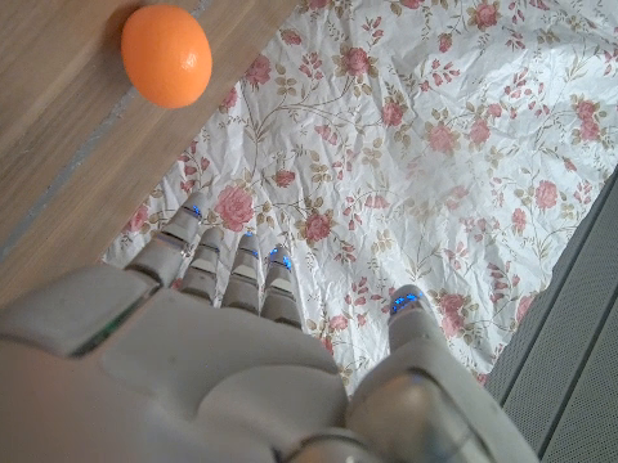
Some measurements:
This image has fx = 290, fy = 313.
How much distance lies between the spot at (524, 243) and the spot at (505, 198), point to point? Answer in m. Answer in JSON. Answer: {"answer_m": 0.110}
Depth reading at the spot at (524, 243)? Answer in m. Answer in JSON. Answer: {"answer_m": 0.730}
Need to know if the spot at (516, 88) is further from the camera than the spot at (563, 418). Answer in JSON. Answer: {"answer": false}
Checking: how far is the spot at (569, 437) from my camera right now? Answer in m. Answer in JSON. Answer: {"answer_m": 1.123}
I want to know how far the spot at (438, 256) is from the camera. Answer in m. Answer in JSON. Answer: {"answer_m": 0.671}
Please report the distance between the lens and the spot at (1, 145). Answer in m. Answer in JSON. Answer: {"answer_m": 0.187}
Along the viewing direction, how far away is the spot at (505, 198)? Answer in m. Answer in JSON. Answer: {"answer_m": 0.715}
